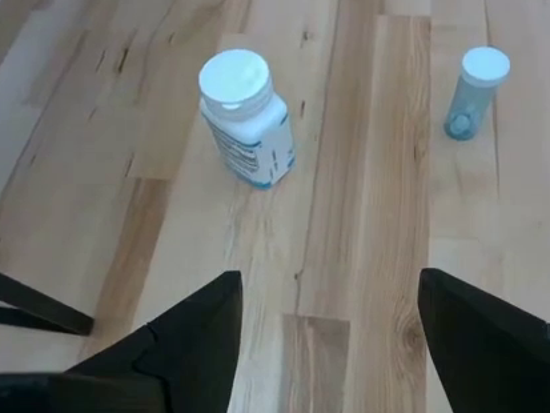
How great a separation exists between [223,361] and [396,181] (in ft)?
0.744

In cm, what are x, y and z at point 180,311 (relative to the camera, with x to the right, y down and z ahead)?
(-1.8, 2.0, 8.1)

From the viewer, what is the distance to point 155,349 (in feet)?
0.216

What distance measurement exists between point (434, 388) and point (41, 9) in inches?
18.17

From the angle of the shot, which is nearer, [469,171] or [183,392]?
[183,392]

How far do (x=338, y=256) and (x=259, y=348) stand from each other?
0.074 m

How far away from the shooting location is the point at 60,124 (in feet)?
1.141

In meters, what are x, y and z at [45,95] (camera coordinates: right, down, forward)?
(-0.190, -0.092, 0.365)

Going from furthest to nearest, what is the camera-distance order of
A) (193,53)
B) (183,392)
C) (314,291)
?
(193,53) → (314,291) → (183,392)

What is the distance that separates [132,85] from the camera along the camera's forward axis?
35.9 cm

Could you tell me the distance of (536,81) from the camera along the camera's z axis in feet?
1.022

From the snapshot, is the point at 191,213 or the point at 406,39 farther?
the point at 406,39

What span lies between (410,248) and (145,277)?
0.553 ft

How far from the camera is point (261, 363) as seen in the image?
0.801ft

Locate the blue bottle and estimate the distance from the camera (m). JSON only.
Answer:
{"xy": [473, 91], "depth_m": 0.254}

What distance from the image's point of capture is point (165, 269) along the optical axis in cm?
27.8

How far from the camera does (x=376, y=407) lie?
226 millimetres

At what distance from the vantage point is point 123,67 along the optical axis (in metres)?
0.370

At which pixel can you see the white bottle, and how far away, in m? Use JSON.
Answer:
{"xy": [247, 115], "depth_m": 0.237}
